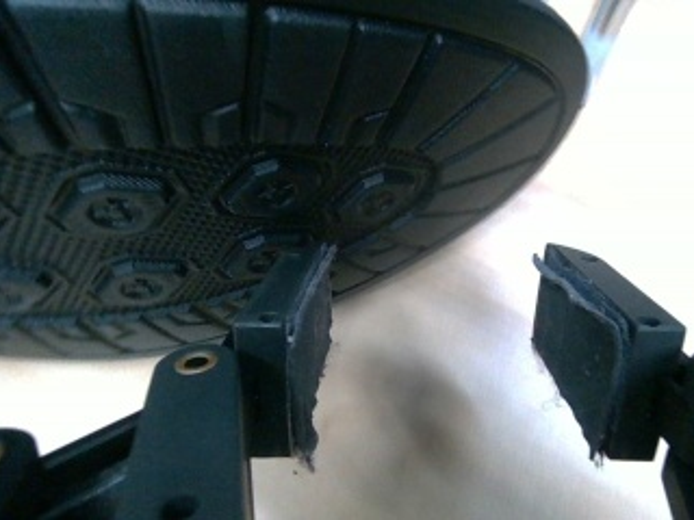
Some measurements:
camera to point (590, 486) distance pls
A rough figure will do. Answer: Roughly 125 mm.
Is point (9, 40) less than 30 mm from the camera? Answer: No.
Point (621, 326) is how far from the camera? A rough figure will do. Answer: Roughly 72 mm.
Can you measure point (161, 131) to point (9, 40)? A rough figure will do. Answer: Roughly 18 mm.
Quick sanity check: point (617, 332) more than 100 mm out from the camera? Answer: No.
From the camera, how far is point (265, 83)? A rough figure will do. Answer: Roughly 64 mm.
